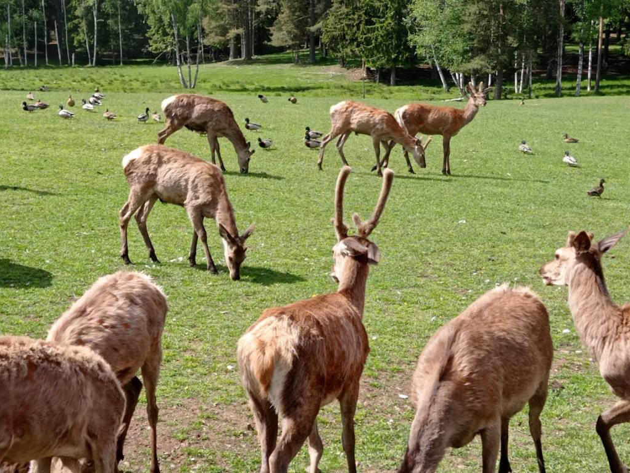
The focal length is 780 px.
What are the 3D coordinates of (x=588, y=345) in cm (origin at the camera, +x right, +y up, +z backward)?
(220, -88, -631)

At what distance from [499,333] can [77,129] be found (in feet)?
64.5

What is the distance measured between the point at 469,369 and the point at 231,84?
47.7 metres

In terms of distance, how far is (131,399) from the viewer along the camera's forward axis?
5993mm

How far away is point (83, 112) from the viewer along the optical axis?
2675 centimetres

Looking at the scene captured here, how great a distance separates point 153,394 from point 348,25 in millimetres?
58517

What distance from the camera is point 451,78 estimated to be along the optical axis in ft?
208

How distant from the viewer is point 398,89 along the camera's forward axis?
5244 cm

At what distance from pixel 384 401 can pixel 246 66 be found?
65.5 meters

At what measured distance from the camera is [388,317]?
952 centimetres

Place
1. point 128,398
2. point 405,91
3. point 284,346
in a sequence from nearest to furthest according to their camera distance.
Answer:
1. point 284,346
2. point 128,398
3. point 405,91

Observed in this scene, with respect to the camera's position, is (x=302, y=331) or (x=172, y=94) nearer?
(x=302, y=331)

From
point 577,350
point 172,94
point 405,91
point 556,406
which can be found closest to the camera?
point 556,406

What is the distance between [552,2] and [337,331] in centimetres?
5056

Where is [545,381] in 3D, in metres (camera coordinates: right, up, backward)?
(1.72, -1.08, -5.86)

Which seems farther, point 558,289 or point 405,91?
point 405,91

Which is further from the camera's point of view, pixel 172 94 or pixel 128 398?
pixel 172 94

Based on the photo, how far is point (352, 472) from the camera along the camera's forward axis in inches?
217

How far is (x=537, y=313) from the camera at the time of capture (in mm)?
5898

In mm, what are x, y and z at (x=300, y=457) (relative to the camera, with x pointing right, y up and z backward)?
(-115, -1721, -6102)

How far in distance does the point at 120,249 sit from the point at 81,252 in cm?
57

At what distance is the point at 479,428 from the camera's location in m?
4.89

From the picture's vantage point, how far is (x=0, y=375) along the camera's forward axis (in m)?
3.90
